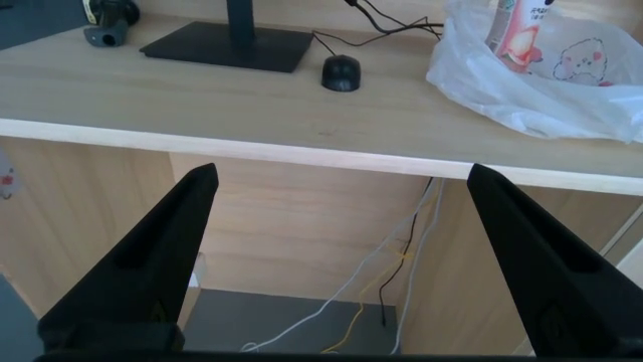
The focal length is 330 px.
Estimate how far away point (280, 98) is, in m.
0.375
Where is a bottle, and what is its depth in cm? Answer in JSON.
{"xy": [520, 14], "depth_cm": 38.8}
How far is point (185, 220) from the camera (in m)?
0.098
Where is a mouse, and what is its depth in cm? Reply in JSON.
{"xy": [343, 69], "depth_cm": 40.6}
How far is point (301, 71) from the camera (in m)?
0.452
